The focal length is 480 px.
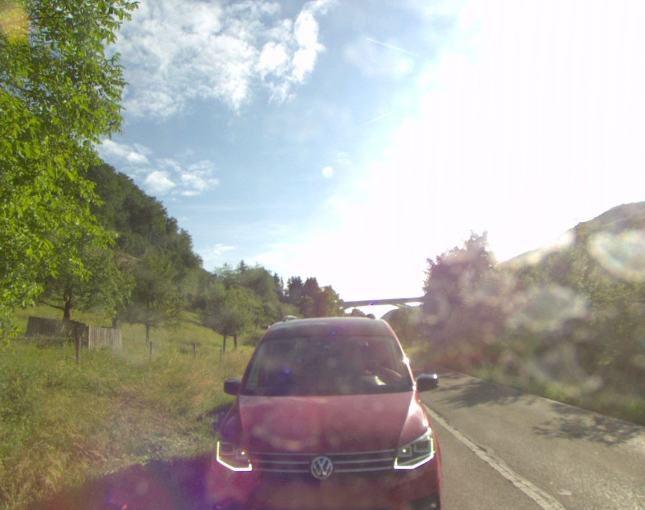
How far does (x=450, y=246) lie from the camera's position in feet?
114

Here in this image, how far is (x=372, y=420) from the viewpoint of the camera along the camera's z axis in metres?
3.55

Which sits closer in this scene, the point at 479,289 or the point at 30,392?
the point at 30,392

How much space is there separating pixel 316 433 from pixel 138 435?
4729mm

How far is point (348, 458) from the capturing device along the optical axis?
3007 millimetres

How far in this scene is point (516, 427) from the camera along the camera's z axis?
806 centimetres

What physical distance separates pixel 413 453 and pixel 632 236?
1964 cm

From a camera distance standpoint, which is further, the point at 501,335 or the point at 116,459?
the point at 501,335

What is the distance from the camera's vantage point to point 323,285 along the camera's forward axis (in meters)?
69.2

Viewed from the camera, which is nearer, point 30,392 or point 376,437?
point 376,437

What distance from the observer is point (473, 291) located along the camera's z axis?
2749 cm

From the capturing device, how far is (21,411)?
688cm

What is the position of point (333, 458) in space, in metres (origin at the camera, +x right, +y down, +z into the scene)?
(0.08, 1.36, 3.01)

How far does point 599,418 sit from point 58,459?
9125mm

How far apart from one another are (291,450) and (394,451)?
2.36 feet

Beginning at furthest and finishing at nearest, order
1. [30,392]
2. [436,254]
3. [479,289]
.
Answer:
[436,254] > [479,289] > [30,392]

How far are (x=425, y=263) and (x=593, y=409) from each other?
24860mm

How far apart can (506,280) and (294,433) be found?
25736mm

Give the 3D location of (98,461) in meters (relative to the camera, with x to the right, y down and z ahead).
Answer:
(-2.79, 2.54, 5.54)

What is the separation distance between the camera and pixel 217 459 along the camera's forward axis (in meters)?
3.16

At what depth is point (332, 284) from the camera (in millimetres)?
68915

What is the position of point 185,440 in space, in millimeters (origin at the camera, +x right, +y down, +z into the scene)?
(-2273, 3052, 7467)

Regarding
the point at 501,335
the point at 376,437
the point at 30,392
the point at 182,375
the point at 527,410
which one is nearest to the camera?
the point at 376,437
